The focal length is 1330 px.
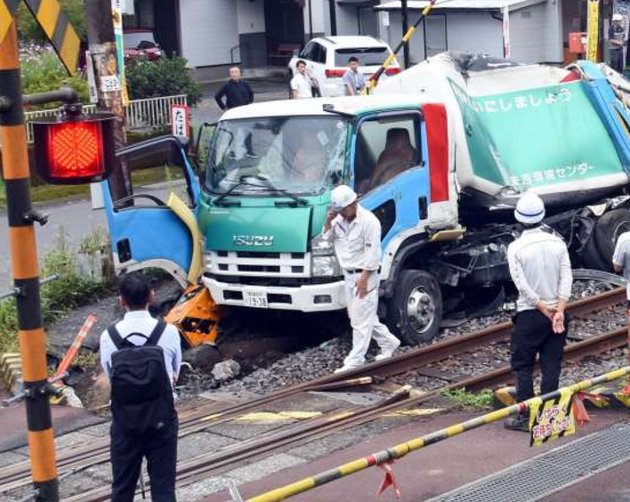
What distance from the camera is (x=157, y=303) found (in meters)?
14.1

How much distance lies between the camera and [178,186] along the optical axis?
2187cm

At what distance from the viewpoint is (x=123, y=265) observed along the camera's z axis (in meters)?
12.8

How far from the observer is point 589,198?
16.2 m

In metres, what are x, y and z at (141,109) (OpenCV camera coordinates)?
(-3.29, -2.69, 25.25)

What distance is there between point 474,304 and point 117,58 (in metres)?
4.86

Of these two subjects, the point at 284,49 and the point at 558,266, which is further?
the point at 284,49

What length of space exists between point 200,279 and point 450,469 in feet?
16.1

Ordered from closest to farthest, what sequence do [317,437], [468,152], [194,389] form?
1. [317,437]
2. [194,389]
3. [468,152]

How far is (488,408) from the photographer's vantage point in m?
10.6

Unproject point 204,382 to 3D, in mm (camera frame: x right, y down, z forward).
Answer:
(-1031, 1221, 12434)

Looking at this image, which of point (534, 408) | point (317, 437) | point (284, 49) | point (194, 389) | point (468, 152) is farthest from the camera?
point (284, 49)

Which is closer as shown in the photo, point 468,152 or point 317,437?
point 317,437

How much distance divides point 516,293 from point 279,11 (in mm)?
27485

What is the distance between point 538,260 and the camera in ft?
31.3

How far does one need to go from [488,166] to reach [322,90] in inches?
638

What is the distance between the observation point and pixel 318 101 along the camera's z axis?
1373 cm

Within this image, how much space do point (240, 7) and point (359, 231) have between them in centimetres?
2952

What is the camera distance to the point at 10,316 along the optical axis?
47.0 feet

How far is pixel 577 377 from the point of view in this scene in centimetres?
1189

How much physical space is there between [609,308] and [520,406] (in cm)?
669

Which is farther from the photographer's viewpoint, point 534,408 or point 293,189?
point 293,189

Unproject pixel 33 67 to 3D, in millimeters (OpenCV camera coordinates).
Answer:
(-5229, -3412, 24784)
